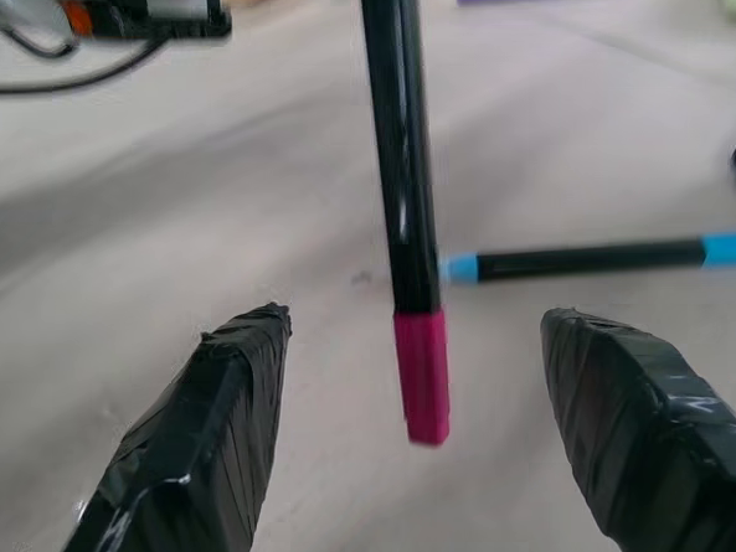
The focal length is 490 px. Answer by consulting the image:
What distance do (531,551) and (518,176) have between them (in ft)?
0.512

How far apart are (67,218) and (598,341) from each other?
27.9cm

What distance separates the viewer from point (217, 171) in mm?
268

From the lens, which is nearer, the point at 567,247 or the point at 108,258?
the point at 567,247

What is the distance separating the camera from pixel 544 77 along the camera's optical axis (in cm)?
27.4

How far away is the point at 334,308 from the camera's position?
0.197 meters

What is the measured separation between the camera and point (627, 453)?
0.066 metres

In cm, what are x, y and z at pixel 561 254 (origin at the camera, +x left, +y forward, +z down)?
(-7.4, 18.8, -0.8)

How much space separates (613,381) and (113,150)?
31.4 cm

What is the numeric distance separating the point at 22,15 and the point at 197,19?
5.2 centimetres

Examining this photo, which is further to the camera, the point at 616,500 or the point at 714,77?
the point at 714,77

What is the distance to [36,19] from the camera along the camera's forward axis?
0.468 feet

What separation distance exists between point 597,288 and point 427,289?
0.109 metres

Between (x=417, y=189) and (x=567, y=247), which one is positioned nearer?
(x=417, y=189)

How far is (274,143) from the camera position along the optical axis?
0.904 feet

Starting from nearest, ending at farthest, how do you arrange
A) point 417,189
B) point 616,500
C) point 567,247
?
point 616,500, point 417,189, point 567,247

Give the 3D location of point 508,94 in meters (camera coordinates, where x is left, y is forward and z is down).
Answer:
(-0.077, 0.269, -0.099)

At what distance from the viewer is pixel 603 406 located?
74 mm

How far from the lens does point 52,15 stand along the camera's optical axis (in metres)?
0.142

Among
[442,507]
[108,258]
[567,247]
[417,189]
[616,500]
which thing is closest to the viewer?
[616,500]

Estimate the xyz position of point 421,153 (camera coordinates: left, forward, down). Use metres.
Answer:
(-0.010, 0.092, -0.023)

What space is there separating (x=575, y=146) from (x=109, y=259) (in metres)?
0.232

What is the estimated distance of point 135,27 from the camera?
13.6 centimetres
